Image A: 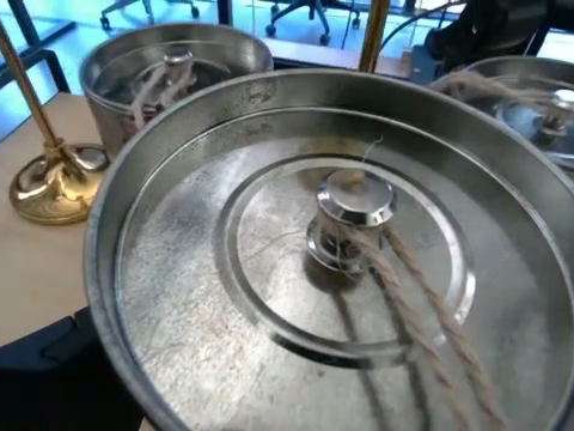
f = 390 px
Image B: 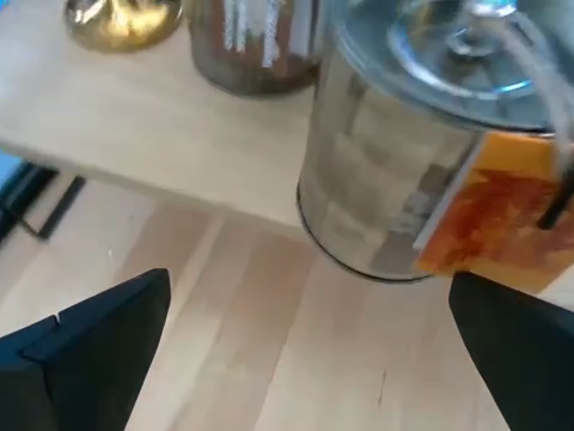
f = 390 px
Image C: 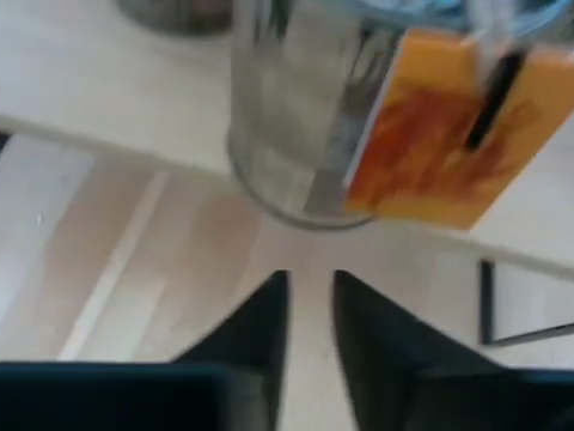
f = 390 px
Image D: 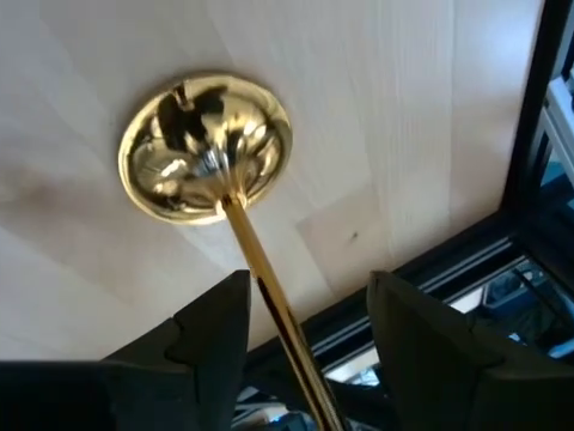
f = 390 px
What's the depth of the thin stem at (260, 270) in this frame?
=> It's about 0.130 meters away.
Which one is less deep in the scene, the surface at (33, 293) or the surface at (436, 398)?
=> The surface at (436, 398) is closer to the camera.
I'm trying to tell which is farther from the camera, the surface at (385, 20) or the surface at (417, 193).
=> The surface at (417, 193) is the more distant one.
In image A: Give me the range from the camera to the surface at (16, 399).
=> Looks like 0.046 meters.
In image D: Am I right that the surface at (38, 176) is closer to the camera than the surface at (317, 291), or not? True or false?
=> True.
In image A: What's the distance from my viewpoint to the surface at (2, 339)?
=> About 0.164 meters.
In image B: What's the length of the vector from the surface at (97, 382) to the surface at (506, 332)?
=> I get 0.085 meters.
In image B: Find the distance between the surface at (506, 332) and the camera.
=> Looks like 0.086 meters.
